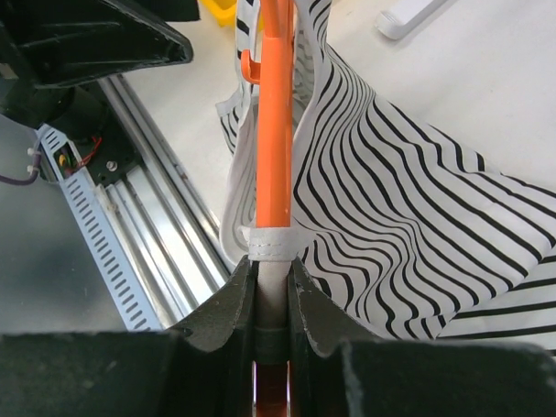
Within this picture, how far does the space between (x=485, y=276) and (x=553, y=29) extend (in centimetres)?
26.7

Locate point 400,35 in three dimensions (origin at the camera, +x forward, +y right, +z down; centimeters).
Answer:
(39.8, 13.7, -19.3)

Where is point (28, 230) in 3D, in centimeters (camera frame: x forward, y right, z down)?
(48.4, -33.7, 3.0)

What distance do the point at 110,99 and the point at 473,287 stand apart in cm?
50.4

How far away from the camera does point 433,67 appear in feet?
1.27

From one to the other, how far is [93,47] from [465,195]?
1.048 ft

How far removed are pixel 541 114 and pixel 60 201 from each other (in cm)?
57.3

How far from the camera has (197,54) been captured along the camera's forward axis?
1.591 ft

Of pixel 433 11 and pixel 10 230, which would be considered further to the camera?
pixel 10 230

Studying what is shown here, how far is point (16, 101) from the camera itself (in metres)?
0.37

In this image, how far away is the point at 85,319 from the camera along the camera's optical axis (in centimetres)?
42.6

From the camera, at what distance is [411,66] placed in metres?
0.40

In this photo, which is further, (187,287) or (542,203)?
(187,287)

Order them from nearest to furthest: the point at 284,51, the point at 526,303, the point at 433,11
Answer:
the point at 284,51
the point at 526,303
the point at 433,11

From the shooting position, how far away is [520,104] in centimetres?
35.3

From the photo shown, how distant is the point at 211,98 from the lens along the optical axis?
46.0 centimetres

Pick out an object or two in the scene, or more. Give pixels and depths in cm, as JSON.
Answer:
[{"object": "white-edged strap", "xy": [267, 243], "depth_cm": 11.6}]

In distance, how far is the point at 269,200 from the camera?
121 millimetres
